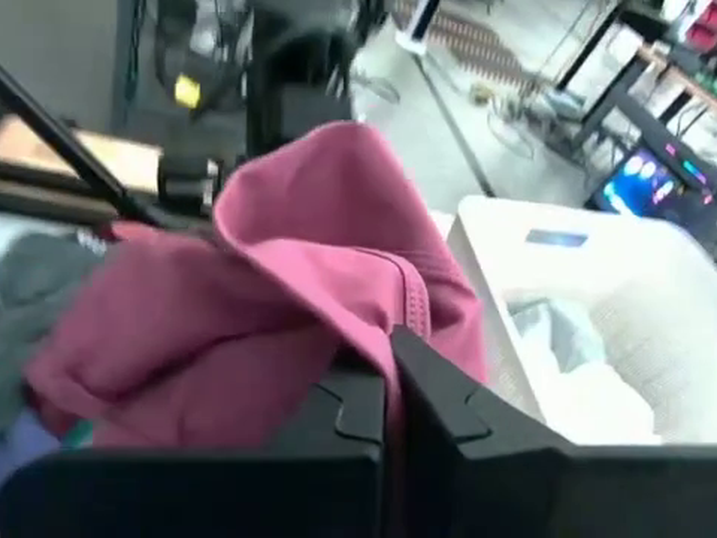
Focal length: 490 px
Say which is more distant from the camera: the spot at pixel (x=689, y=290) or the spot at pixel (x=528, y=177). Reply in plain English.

Looks like the spot at pixel (x=528, y=177).

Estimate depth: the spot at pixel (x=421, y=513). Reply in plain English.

Around 7.2 cm.

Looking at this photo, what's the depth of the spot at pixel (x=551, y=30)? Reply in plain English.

About 503.1 cm.

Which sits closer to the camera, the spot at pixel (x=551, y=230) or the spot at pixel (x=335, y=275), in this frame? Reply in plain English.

The spot at pixel (x=335, y=275), I think.

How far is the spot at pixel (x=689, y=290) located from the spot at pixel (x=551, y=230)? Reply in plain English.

It's about 16.9 cm.

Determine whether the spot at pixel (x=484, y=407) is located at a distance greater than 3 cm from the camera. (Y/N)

Y

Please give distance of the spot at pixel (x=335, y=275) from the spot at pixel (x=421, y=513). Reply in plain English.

Close to 5.0 cm.

